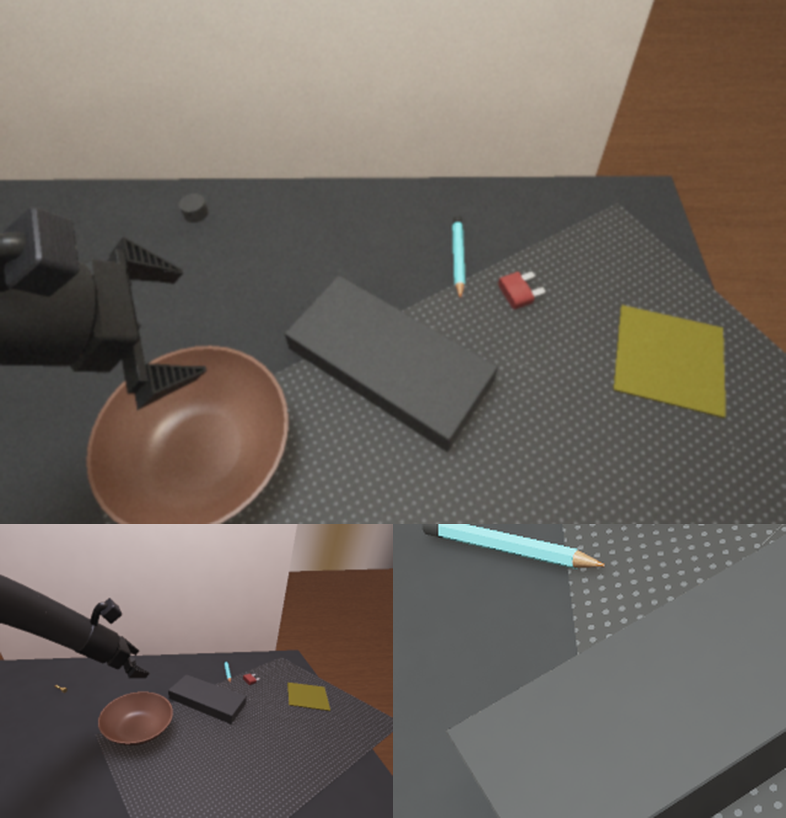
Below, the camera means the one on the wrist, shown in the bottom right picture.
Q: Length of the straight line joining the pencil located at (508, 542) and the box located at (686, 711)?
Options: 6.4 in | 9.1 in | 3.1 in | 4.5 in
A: 6.4 in
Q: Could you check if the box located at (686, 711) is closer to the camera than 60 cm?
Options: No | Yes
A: Yes
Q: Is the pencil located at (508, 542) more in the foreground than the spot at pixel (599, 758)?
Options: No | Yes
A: No
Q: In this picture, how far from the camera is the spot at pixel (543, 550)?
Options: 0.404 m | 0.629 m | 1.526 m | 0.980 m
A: 0.404 m
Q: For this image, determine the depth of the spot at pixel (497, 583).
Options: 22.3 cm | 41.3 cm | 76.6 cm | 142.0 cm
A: 41.3 cm
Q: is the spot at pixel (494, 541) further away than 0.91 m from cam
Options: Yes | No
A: No
